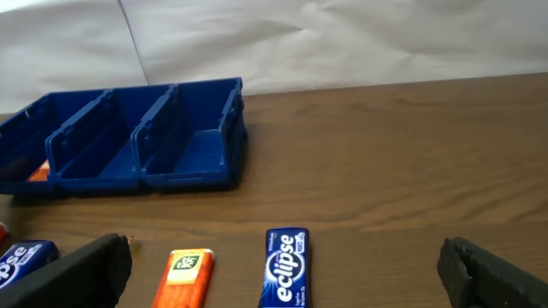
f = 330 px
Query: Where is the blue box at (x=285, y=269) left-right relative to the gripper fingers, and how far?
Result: 0.004 metres left.
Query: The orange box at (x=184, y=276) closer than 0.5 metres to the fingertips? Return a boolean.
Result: True
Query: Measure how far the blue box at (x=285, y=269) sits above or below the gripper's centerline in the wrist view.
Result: 0.146 metres down.
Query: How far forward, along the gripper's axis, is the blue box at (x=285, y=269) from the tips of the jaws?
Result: Roughly 0.109 metres.
